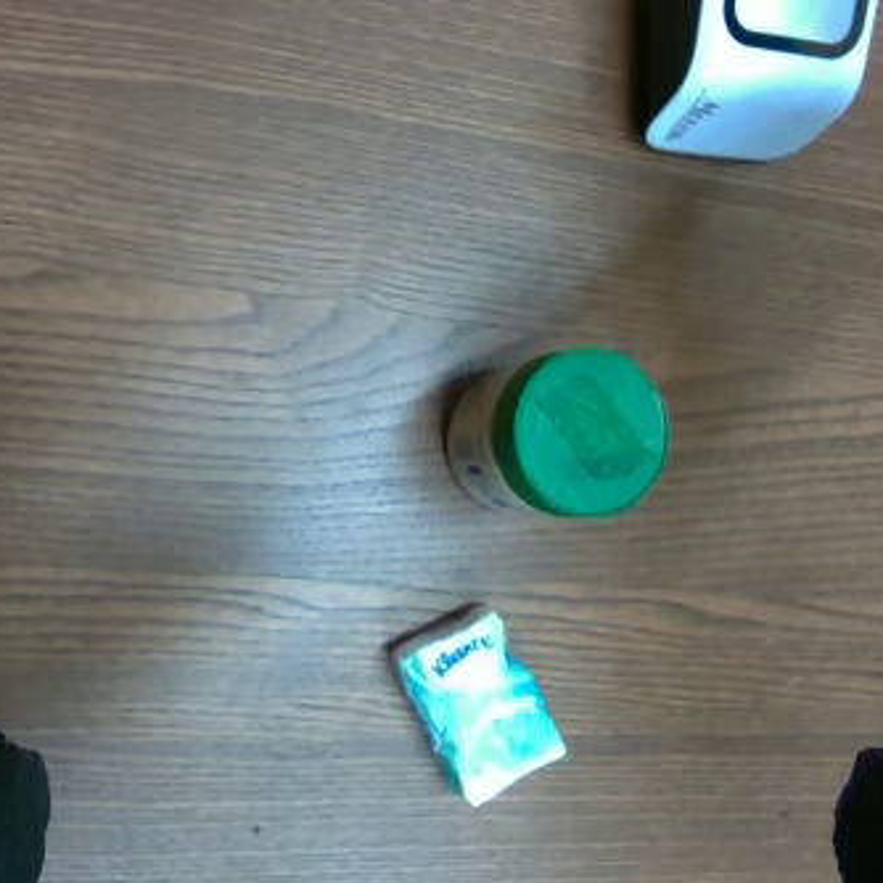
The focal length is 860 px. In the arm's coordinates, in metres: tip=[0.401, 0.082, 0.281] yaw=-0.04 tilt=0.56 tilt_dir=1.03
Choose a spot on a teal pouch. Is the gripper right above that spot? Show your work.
Teal pouch: pixel (471, 688)
Where the gripper would land: (236, 570)
Gap right in the picture ≈ 0.097 m
Gap up in the picture ≈ -0.050 m
Picture right, in the arm's axes = (cos(yaw), sin(yaw)) = (cos(-0.04), sin(-0.04)) = (0.999, -0.040)
Picture up, in the arm's axes = (-sin(yaw), cos(yaw)) = (0.040, 0.999)
Move = gap right × picture right + gap up × picture up = 0.097 × (0.999, -0.040) + (-0.050) × (0.040, 0.999) = (0.095, -0.054) m
New position = tip + move = (0.401, 0.082) + (0.095, -0.054) = (0.496, 0.028) m
Distance to move = √(0.095² + (-0.054)²) = 0.109 m
Lined up (within 0.02 m)? 0.109 ≥ 0.02, so no
